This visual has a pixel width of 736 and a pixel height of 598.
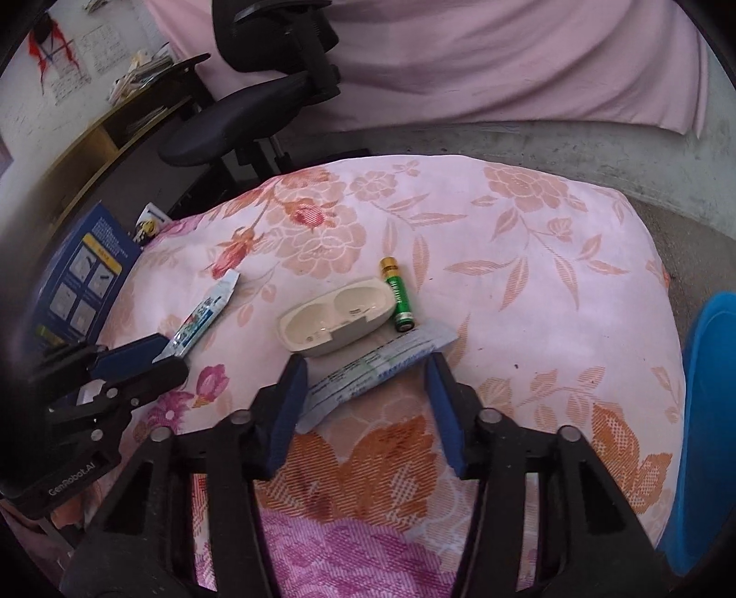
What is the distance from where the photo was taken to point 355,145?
0.99 meters

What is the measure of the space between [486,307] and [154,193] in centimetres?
132.6

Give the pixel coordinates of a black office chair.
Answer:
[258, 92]

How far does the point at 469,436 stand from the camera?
6.9 cm

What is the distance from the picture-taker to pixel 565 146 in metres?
0.69

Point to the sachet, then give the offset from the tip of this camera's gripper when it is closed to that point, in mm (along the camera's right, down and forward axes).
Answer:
(207,313), offset (-92, -25, 17)

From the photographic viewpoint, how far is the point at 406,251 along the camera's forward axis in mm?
158

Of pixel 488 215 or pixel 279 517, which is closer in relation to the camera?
pixel 279 517

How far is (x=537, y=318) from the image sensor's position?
115mm

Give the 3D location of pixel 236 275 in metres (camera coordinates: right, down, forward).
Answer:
(-0.081, -0.011, 0.168)

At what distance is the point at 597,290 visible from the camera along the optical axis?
0.360ft

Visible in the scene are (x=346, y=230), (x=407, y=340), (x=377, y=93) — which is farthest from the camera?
(x=377, y=93)

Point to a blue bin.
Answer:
(709, 414)

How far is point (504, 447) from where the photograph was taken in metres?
0.06

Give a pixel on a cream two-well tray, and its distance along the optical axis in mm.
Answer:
(338, 317), 128 mm

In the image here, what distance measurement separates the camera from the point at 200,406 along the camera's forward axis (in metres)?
0.11

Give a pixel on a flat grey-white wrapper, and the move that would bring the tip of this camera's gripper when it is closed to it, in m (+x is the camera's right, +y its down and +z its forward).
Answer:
(381, 359), offset (0.006, -0.010, -0.019)

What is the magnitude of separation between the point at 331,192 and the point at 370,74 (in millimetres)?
753

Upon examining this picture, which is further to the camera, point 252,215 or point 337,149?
point 337,149

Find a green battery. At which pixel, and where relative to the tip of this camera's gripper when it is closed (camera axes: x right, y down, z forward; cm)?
(401, 298), offset (1.7, -3.4, 0.6)

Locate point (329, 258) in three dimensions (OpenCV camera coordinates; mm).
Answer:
(-20, -21, 167)

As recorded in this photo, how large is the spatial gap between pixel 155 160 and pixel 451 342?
1334 millimetres

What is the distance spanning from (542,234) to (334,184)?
0.15 metres
